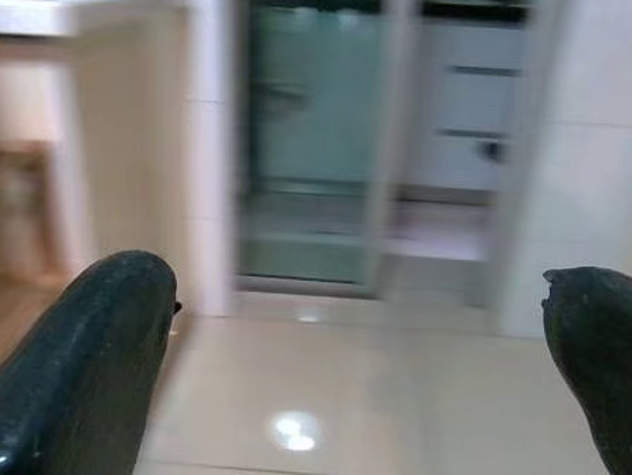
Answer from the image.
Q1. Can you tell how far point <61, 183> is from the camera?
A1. 78.9 centimetres

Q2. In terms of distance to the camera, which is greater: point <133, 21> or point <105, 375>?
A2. point <133, 21>

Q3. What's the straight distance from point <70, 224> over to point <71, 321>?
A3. 81.1 centimetres

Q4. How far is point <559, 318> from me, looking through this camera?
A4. 9.6 centimetres

